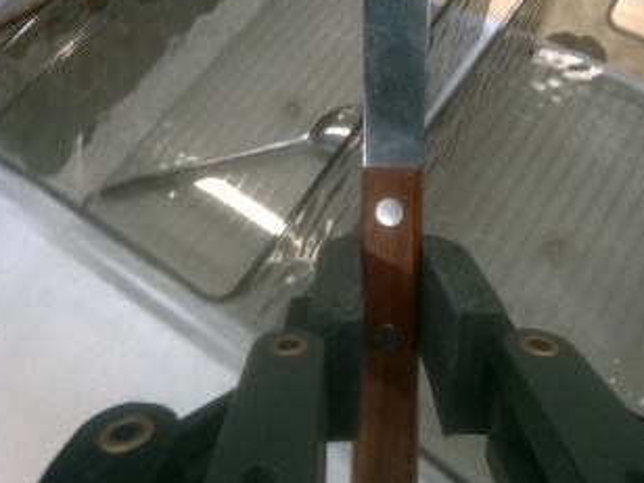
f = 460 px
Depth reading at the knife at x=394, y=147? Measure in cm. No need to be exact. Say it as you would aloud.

Eight centimetres

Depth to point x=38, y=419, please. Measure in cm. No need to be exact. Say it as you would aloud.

Twenty-four centimetres

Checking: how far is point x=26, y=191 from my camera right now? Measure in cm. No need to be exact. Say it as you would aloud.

Thirty centimetres

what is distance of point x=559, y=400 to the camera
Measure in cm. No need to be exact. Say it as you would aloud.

Five centimetres

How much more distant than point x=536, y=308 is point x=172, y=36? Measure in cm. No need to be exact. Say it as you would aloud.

Six centimetres

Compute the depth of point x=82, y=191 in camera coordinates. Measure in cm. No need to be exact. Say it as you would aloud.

Twenty-nine centimetres

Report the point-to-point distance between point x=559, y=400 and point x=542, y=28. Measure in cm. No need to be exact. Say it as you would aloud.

Thirty centimetres

